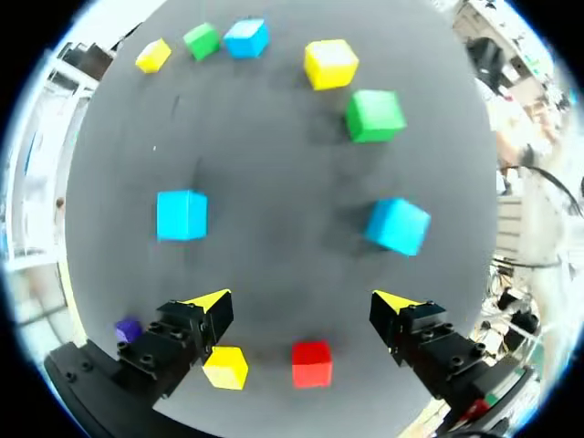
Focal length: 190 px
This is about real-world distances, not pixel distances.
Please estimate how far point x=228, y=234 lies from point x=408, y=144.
about 16.6 cm
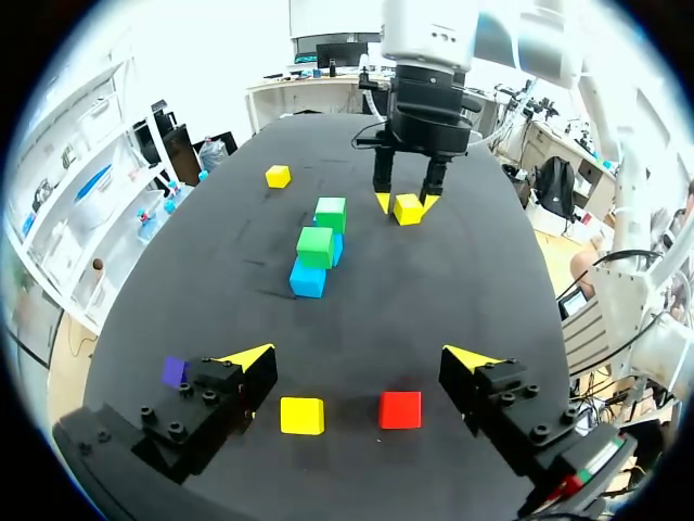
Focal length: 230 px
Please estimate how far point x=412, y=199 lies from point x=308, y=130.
about 43.3 cm
